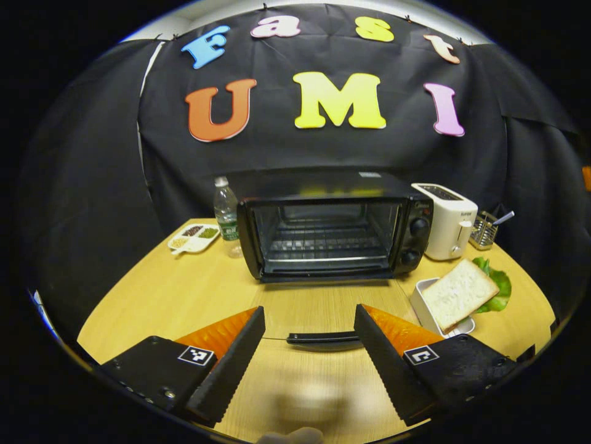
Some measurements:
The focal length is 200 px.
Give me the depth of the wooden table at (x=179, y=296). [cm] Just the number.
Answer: 33.5
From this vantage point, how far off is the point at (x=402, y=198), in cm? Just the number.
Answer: 26.7
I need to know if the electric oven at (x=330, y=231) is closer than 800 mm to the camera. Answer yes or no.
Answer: Yes
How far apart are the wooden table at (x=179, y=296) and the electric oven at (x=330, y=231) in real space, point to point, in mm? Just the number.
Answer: 389
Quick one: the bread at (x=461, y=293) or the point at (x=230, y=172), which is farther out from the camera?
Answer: point at (x=230, y=172)
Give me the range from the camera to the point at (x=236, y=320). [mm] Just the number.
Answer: 113
